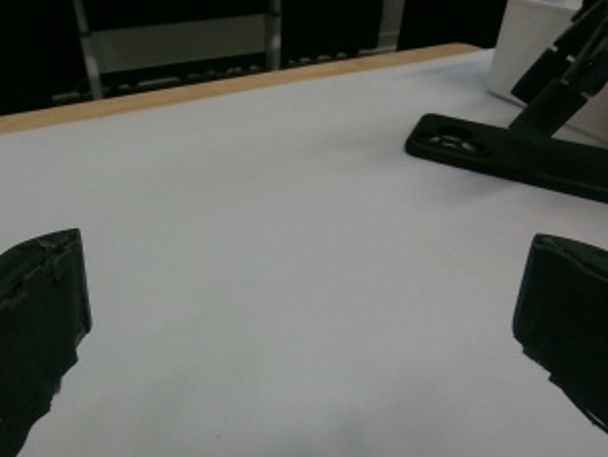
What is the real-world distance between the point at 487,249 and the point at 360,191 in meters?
0.091

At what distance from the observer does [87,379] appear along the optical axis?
180 mm

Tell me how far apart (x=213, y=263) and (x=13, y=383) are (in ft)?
0.603

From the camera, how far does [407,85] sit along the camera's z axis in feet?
1.653

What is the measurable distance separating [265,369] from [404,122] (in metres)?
0.300

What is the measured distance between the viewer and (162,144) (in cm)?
35.5

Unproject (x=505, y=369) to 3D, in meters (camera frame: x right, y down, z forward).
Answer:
(0.091, 0.063, 0.206)

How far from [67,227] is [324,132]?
0.227 meters

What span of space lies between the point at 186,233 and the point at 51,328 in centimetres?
19.5

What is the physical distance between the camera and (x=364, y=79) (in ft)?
1.690

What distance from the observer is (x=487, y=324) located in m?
0.227

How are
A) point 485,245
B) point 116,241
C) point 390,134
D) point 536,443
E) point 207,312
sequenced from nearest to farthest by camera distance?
point 536,443, point 207,312, point 116,241, point 485,245, point 390,134

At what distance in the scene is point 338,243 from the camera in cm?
26.9

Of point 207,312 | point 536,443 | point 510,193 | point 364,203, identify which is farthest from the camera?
point 510,193

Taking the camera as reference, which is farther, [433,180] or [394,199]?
[433,180]

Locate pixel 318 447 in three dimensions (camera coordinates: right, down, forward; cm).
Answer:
(0.5, 8.4, 16.8)

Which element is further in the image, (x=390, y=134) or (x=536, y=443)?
(x=390, y=134)

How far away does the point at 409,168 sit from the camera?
1.149 ft

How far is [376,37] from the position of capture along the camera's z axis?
105.87 inches

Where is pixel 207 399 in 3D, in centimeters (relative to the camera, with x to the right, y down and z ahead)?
(-4.0, 7.1, 17.8)

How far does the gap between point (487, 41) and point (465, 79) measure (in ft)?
2.864

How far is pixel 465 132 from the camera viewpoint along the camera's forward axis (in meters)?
0.389
